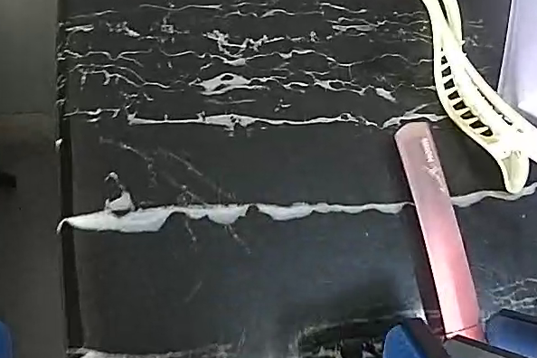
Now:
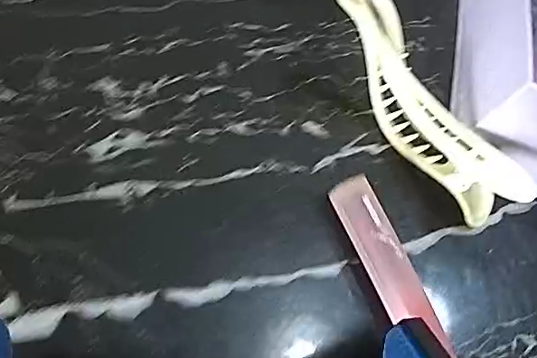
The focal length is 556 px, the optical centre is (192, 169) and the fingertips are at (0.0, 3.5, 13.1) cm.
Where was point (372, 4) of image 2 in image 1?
out of view
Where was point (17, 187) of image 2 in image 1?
[137, 107]
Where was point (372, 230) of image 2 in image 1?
[429, 181]
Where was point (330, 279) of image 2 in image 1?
[393, 215]
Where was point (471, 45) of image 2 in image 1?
[517, 43]
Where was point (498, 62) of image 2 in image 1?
out of view
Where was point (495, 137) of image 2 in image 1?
[533, 118]
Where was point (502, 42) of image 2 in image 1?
out of view
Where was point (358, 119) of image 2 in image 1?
[421, 92]
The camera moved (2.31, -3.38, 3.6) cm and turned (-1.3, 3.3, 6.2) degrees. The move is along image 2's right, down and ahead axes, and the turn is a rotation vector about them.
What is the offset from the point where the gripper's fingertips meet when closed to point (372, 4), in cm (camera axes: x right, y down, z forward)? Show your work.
In image 1: out of view, so can't triangulate
Depth by eye ≈ 20.1 cm
Right of the camera ≈ 7.0 cm
Down from the camera ≈ -6.4 cm
Offset = (right, down, depth) - fingertips = (7.0, -6.4, 20.1) - (0.0, 3.5, 13.1) = (7.0, -9.9, 7.0) cm
Between the fingers? no
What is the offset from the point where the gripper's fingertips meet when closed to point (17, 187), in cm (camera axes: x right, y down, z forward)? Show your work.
In image 1: (137, 107)
Lens distortion: small
Corrected for the turn = (137, 107) rotated by (1.3, -3.3, -6.2) degrees = (97, 102)
Parallax in y = 102 - 187 = -85 px
Pixels from centre = 102 - 169 = -67 px
Depth = (focal length · move down - pixels from centre · move ahead) / parallax = (556 · (-3.38) - (-67) · 3.6) / (-85) = (-1879.28 - (-241.2)) / (-85) = -1638.08 / (-85) = 19.3 cm
Right of the camera ≈ -6.3 cm
Down from the camera ≈ 0.7 cm
Offset = (right, down, depth) - fingertips = (-6.3, 0.7, 19.3) - (0.0, 3.5, 13.1) = (-6.3, -2.8, 6.2) cm
Between the fingers? no
